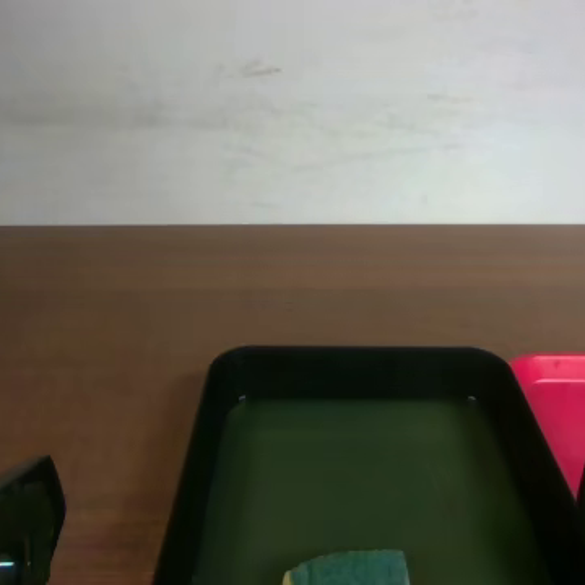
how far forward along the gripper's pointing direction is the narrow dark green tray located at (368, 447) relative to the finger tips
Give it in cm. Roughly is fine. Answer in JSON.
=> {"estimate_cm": 17}
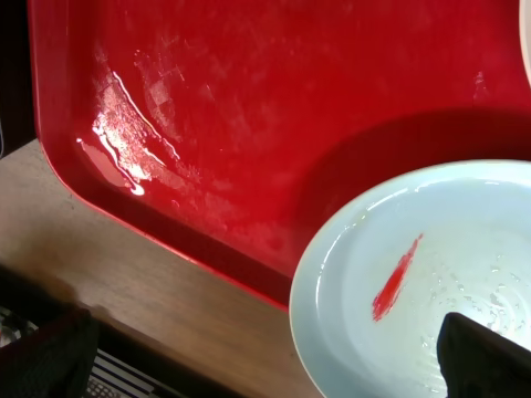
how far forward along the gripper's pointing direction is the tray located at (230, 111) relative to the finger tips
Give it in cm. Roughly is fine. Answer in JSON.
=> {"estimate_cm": 13}
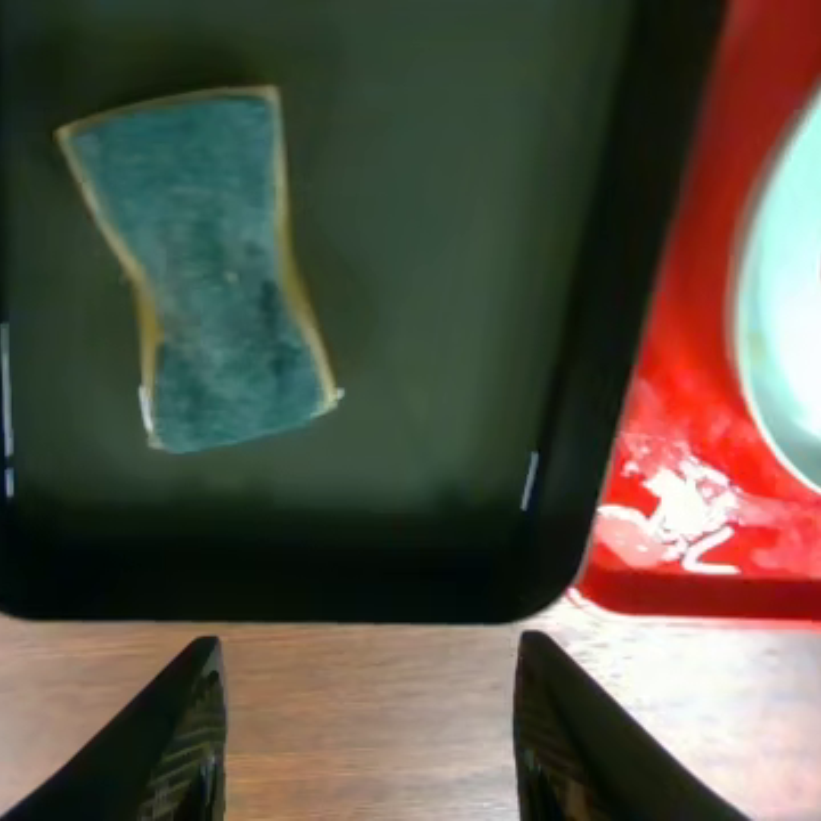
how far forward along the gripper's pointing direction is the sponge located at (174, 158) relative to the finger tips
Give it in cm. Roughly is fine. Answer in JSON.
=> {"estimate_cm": 12}
